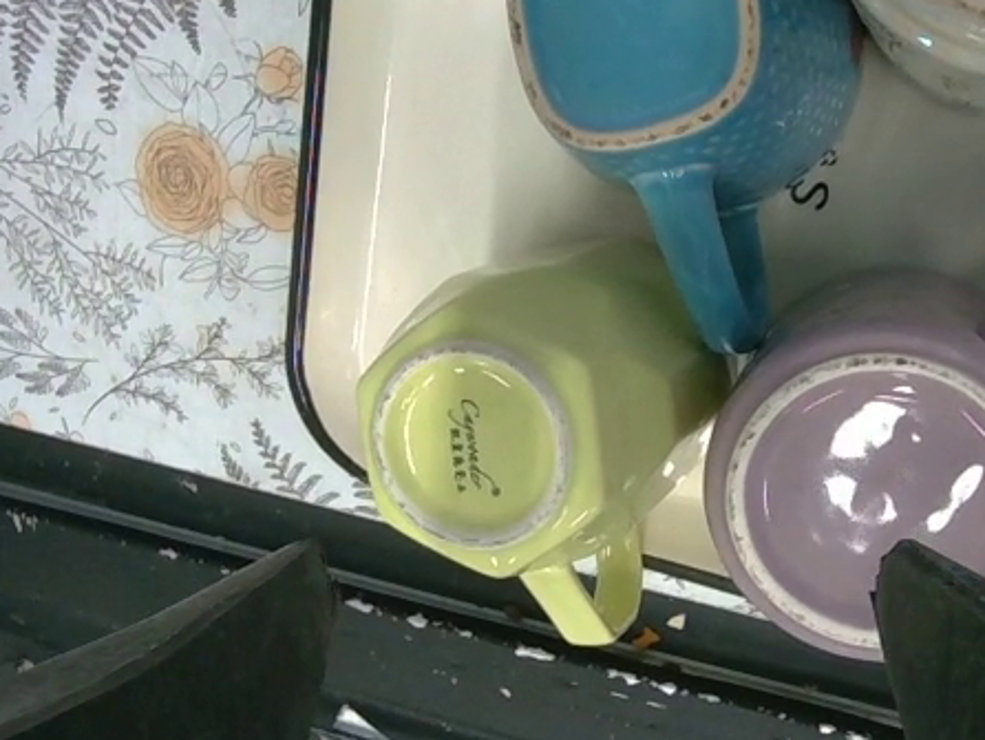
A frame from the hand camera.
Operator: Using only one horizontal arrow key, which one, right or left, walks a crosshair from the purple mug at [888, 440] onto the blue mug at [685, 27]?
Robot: left
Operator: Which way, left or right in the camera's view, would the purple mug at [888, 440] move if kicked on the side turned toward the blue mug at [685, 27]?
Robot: right
